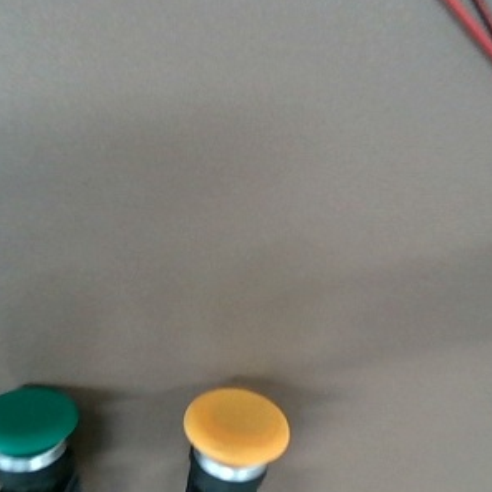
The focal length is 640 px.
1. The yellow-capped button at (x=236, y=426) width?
~3.8 cm
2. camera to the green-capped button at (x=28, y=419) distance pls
~24.1 cm
